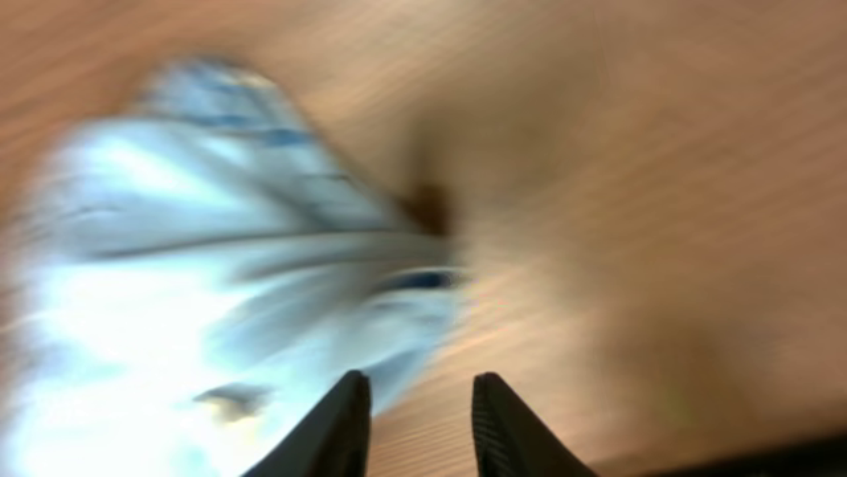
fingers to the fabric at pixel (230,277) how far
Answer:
10.3 cm
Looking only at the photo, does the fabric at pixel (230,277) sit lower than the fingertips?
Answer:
no
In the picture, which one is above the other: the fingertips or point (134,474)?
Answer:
the fingertips
